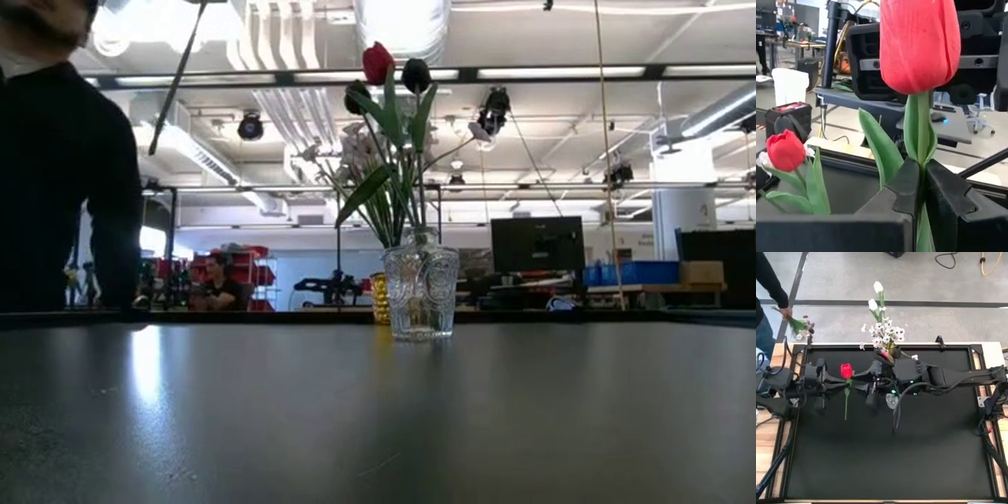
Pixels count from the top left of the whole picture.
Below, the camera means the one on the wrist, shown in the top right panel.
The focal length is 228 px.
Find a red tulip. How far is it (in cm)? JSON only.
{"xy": [920, 45], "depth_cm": 8.2}
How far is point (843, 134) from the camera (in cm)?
295.7
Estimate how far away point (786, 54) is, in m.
4.923
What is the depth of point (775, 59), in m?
4.566
